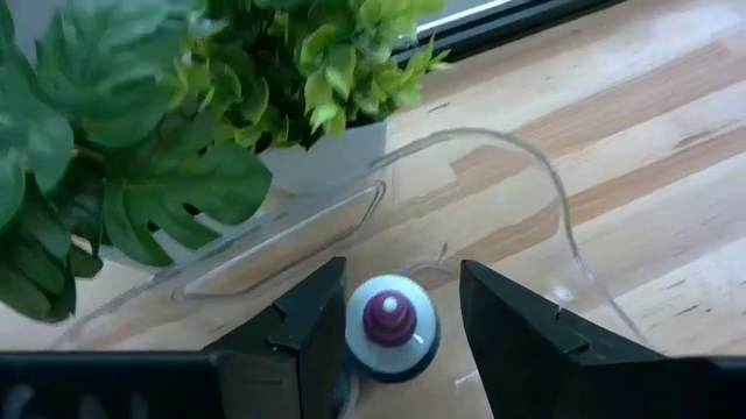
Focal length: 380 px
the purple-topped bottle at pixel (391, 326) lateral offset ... left by 0.6 centimetres
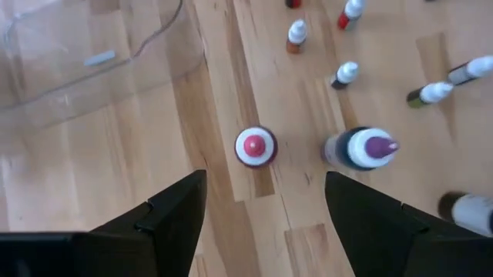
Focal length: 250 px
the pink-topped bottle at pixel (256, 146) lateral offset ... left by 0.5 centimetres
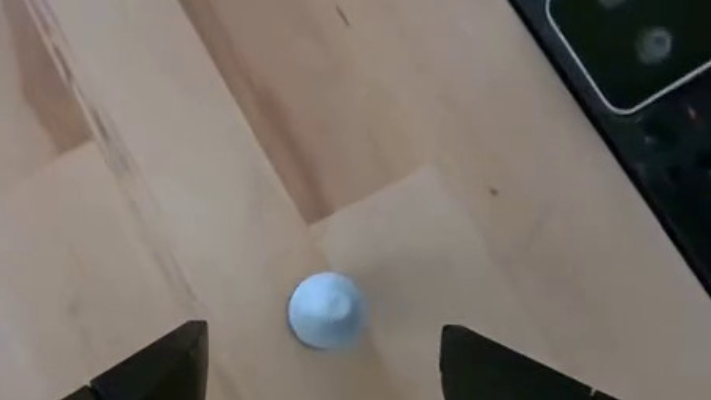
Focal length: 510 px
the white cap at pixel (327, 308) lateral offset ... left by 0.2 centimetres
